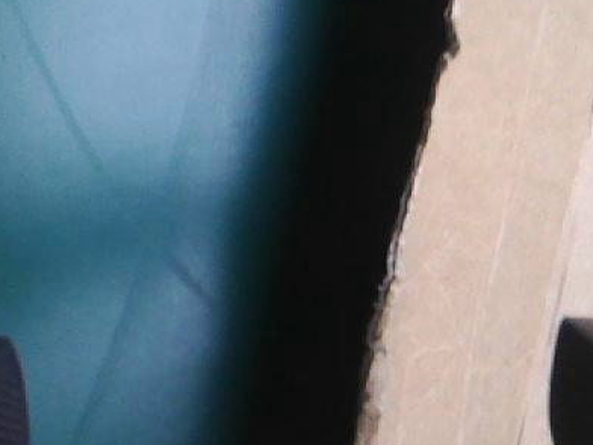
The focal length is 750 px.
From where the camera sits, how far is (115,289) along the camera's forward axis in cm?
17.2

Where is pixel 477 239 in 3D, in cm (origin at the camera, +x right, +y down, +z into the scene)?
(4.2, 0.4, 17.7)

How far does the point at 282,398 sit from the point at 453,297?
55mm

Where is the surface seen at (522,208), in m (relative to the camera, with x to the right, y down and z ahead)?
(0.059, -0.004, 0.196)

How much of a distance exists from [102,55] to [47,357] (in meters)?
0.068

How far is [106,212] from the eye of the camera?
168mm

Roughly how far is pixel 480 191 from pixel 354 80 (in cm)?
4.3

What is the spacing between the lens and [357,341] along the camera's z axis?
205 millimetres

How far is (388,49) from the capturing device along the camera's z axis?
19.3cm

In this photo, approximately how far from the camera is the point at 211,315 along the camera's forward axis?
18.4 centimetres

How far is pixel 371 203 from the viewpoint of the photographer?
19.9 cm

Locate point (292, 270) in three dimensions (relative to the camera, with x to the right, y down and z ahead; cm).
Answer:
(-0.1, 1.2, 19.2)

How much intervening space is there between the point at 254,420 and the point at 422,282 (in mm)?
64

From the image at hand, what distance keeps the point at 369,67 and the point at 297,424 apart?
0.314 ft

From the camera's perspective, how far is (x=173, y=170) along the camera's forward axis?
17.3cm

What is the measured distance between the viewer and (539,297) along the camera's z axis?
0.726 ft

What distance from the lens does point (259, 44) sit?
0.177 meters

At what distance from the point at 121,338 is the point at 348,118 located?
0.078 m
